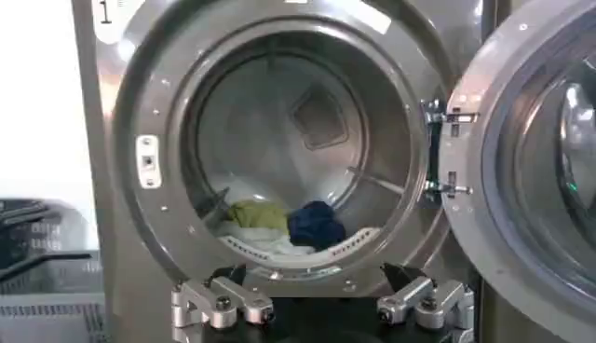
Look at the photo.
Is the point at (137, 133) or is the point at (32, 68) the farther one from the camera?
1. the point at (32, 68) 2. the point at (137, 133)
1. the point at (32, 68)
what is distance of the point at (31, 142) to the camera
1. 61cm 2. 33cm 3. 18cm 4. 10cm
4. 10cm
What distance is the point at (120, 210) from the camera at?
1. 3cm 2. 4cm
2. 4cm
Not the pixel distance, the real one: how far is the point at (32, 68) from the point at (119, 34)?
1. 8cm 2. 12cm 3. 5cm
1. 8cm
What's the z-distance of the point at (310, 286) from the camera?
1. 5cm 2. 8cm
1. 5cm
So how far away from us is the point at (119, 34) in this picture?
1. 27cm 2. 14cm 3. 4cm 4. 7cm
3. 4cm
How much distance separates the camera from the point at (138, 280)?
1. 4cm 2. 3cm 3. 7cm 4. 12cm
1. 4cm
